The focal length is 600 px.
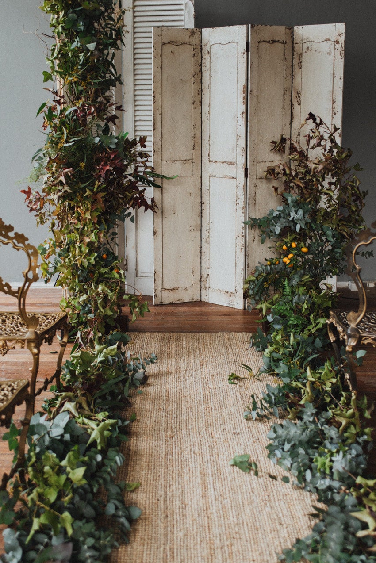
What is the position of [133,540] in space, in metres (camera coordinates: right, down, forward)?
(-0.20, 0.97, 2.23)

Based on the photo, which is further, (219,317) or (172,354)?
(219,317)

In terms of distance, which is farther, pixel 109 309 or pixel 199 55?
pixel 199 55

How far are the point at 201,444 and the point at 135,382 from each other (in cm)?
73

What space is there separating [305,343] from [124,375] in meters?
1.13

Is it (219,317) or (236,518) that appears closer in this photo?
(236,518)

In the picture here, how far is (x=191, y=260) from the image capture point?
5.12m

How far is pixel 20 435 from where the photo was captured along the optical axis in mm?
2386

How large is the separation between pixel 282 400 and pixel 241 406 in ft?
0.79

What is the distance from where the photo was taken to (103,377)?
10.9ft

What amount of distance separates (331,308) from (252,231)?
917 mm

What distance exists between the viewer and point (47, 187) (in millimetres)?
3599

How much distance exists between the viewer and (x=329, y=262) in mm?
4357

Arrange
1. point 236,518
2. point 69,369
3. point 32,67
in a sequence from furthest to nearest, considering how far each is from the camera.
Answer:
point 32,67 > point 69,369 > point 236,518

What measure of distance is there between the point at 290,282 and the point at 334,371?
116 centimetres

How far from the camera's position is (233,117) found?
4737 millimetres

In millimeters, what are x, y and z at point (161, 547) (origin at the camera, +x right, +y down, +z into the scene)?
(-97, 981, 2188)

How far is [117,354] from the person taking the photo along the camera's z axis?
140 inches

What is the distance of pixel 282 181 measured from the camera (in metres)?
4.73

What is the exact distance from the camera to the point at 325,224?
426 centimetres

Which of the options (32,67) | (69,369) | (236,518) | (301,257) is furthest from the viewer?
(32,67)

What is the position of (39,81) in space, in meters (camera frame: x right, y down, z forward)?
(-1.32, -1.77, 5.30)

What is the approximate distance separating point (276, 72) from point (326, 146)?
0.70 metres
